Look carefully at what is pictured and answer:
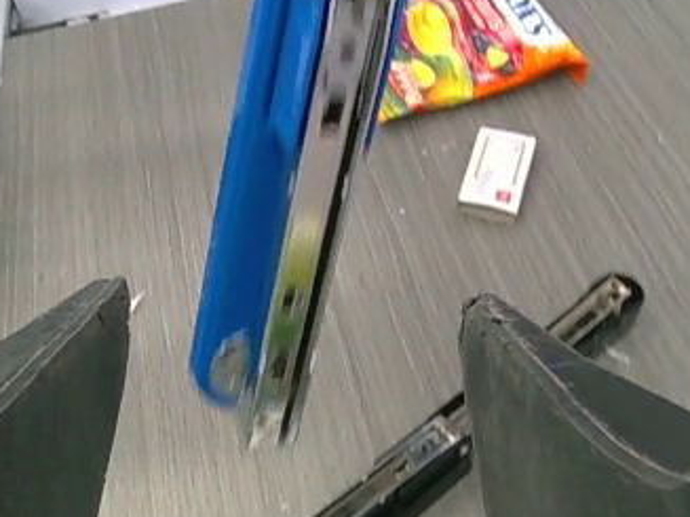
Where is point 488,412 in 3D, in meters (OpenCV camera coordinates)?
(0.021, 0.023, 0.128)

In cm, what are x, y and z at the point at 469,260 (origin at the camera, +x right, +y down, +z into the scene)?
(7.8, 0.1, 52.6)

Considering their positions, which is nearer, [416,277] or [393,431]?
[393,431]

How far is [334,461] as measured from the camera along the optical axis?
45.5 centimetres

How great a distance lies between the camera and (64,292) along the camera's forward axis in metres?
0.54

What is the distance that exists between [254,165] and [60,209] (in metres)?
0.42

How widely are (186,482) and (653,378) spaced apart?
10.35 inches

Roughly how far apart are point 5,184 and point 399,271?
0.30 metres

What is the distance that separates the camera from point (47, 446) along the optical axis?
10.5cm

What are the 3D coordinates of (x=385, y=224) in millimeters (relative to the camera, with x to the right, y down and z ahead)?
(26, -23, 549)

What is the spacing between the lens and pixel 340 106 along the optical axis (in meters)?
0.18

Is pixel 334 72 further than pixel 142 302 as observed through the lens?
No

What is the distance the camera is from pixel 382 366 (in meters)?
0.49

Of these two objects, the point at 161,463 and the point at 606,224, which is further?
the point at 606,224

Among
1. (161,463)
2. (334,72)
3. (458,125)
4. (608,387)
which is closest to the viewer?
(608,387)

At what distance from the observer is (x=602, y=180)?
0.56m

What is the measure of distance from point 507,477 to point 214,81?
1.884 feet

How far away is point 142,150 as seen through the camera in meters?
0.61

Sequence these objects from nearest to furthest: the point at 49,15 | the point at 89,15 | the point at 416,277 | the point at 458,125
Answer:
the point at 416,277, the point at 458,125, the point at 89,15, the point at 49,15

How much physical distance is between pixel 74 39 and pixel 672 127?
0.49m

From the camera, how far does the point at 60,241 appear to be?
0.56 metres

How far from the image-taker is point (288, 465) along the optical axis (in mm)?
456

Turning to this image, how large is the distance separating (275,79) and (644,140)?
0.45m
